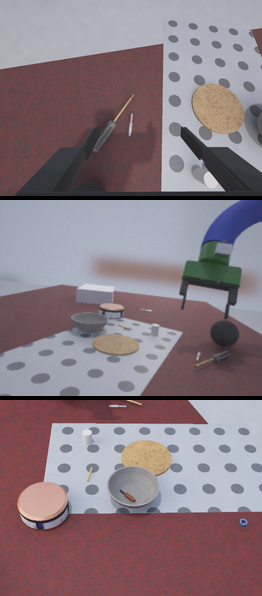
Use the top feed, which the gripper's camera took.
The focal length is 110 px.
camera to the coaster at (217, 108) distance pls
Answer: The coaster at (217, 108) sits about 225 mm away.
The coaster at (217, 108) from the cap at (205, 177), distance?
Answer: Roughly 131 mm in a straight line.
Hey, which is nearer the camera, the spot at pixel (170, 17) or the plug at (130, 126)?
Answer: The plug at (130, 126), by the look of it.
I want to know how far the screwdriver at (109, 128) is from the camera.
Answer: 189 mm, roughly.
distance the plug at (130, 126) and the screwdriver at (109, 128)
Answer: Close to 37 mm.
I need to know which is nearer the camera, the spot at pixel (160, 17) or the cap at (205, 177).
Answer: The cap at (205, 177).
